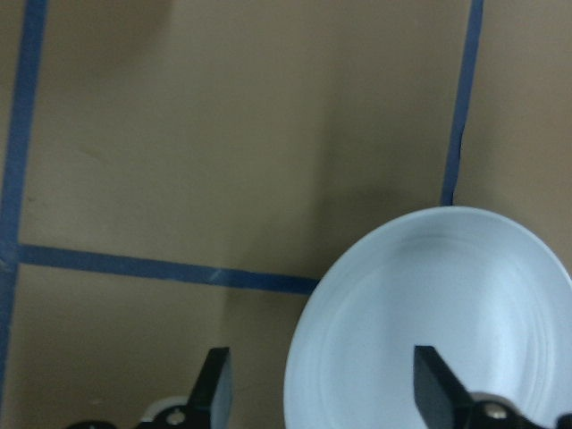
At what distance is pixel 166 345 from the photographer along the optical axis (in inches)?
9.11

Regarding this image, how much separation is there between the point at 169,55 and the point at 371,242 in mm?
150

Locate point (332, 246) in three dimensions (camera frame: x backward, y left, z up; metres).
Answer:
(-0.250, -0.026, -0.018)

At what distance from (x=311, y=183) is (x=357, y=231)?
0.04m

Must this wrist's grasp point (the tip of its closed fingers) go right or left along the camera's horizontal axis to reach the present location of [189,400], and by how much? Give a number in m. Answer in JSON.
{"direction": "left", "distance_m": 0.040}

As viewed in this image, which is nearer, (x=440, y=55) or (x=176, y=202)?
(x=176, y=202)

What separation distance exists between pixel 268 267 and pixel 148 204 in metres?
0.08

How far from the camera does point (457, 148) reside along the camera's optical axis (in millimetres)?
266

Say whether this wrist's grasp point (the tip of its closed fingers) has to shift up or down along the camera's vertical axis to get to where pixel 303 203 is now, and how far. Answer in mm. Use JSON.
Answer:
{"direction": "up", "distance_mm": 65}

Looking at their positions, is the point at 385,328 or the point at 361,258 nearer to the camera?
the point at 361,258

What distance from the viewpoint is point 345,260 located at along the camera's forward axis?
0.23 metres

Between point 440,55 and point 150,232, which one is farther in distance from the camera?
point 440,55

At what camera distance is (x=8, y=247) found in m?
0.21

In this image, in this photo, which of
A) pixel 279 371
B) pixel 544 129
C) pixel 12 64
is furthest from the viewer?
pixel 544 129

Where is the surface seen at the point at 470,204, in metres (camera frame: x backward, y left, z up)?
(-0.270, -0.119, 0.008)

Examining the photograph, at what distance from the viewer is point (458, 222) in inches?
9.68

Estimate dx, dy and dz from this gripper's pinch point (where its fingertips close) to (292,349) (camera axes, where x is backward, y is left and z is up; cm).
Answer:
(-6.4, 1.0, -1.4)

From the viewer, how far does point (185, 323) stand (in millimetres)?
233

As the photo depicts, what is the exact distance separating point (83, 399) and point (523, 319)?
27.4cm

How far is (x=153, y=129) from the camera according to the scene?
0.22 m

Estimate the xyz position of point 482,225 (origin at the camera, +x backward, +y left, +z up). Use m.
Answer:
(-0.248, -0.116, -0.006)

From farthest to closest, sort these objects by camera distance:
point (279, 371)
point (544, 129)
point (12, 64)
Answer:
1. point (544, 129)
2. point (279, 371)
3. point (12, 64)

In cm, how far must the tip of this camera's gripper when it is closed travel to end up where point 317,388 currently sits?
9.5

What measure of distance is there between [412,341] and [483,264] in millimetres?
67

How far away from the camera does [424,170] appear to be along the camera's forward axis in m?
0.26

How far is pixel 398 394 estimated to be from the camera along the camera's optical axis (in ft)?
0.86

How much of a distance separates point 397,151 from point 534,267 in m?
0.11
